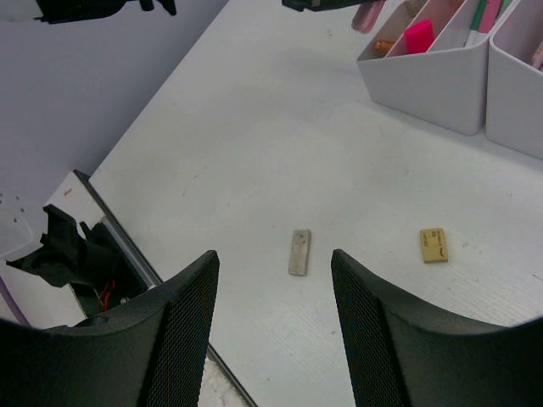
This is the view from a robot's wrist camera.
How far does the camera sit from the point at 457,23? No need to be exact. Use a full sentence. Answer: Looking through the camera, the point at 457,23 is about 302 millimetres away.
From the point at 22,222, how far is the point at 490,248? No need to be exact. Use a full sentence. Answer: The point at 22,222 and the point at 490,248 sit about 507 millimetres from each other.
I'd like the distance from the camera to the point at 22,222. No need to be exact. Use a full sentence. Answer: Along the camera's viewing axis, the point at 22,222 is 385 millimetres out.
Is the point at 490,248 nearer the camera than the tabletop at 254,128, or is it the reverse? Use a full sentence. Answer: Of the point at 490,248 and the tabletop at 254,128, the camera is closer to the point at 490,248.
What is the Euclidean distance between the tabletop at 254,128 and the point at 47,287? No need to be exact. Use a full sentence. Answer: The Euclidean distance from the tabletop at 254,128 to the point at 47,287 measures 476 millimetres.
